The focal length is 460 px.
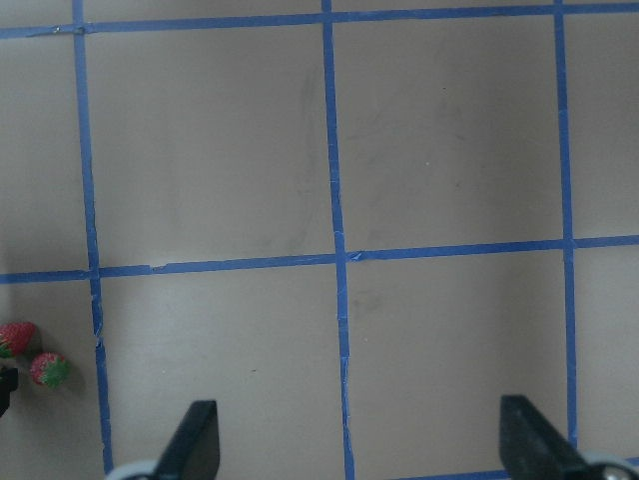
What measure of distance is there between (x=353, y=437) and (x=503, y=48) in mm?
419

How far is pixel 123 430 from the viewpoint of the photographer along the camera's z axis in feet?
1.514

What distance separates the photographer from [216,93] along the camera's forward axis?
0.451 m

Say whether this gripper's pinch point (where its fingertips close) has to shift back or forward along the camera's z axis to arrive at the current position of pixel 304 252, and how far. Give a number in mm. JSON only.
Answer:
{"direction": "forward", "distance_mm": 302}

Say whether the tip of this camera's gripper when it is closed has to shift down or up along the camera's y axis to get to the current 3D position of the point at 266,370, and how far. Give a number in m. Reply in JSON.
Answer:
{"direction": "down", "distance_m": 0.072}

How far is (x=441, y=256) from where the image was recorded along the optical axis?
468mm

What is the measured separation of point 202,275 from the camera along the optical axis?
459 millimetres

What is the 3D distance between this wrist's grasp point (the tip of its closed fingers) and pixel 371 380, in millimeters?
324

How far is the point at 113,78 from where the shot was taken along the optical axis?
446 mm

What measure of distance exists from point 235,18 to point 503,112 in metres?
0.280

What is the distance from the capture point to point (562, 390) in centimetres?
47.9

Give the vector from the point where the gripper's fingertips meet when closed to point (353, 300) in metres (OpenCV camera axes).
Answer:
(0.021, 0.001, 0.306)

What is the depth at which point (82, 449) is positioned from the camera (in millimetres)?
460

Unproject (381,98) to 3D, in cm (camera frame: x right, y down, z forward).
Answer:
(6.0, -14.1, 45.8)

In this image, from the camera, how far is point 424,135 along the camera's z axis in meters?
0.462

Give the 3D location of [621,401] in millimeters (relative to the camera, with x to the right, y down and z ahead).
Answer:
(315, 167, 482)

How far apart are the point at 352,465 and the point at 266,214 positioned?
0.888ft

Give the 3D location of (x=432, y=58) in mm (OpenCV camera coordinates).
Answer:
(111, -181, 458)

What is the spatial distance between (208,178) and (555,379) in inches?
16.11

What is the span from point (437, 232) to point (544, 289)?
126mm

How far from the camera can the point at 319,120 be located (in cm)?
45.7

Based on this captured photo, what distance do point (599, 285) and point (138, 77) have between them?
19.96 inches
